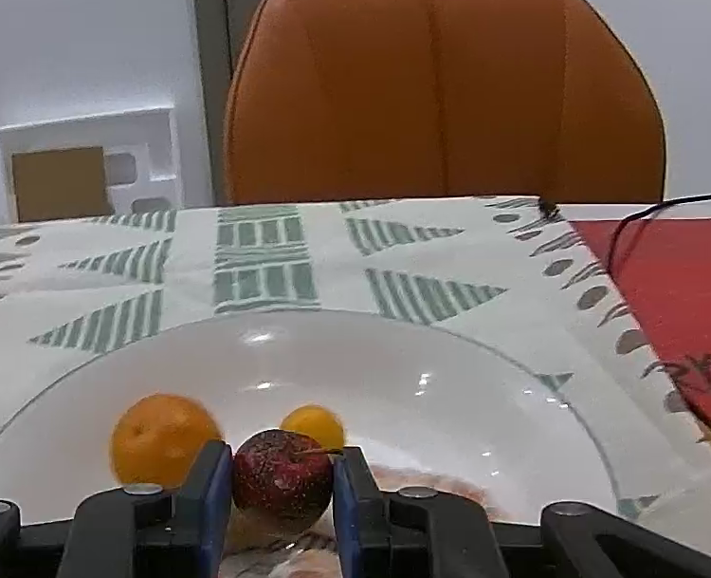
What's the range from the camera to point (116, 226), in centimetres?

Roughly 48.4 centimetres.

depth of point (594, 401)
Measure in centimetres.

Roughly 28.6 centimetres.

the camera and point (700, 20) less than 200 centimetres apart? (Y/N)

Y.

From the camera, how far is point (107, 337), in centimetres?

Roughly 34.7 centimetres.

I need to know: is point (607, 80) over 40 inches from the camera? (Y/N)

N.

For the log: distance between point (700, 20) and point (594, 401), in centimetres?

Roughly 105.2 centimetres.

